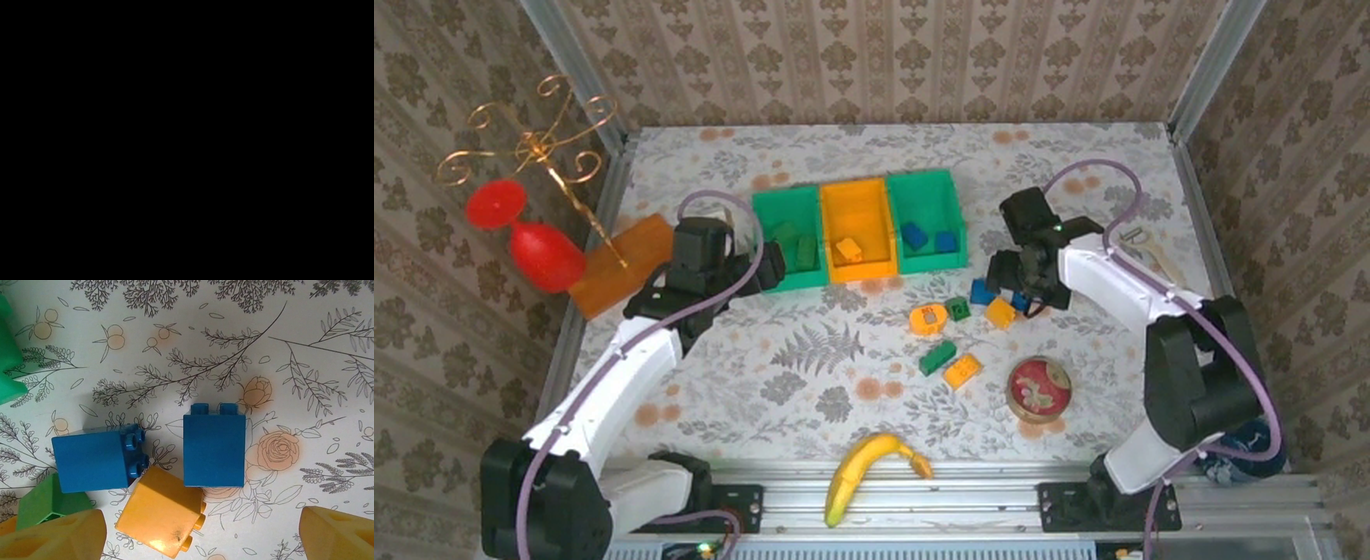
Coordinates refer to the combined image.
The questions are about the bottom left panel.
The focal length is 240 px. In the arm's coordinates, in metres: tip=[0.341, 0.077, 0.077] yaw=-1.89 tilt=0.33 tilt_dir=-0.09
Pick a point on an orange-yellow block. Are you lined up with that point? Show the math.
Orange-yellow block: at (164, 518)
Where the gripper would land: (207, 488)
Gap right in the picture ≈ -0.023 m
Gap up in the picture ≈ -0.017 m
Picture right, in the arm's axes = (cos(yaw), sin(yaw)) = (cos(-1.89), sin(-1.89)) = (-0.314, -0.949)
Picture up, in the arm's axes = (-sin(yaw), cos(yaw)) = (0.949, -0.314)
Move = gap right · picture right + gap up · picture up = -0.023 · (-0.314, -0.949) + (-0.017) · (0.949, -0.314) = (-0.009, 0.027) m
Target = tip + move = (0.341, 0.077) + (-0.009, 0.027) = (0.332, 0.104) m
Length of the move = √((-0.009)² + 0.027²) = 0.028 m
Lined up (within 0.02 m)? 0.028 ≥ 0.02, so no
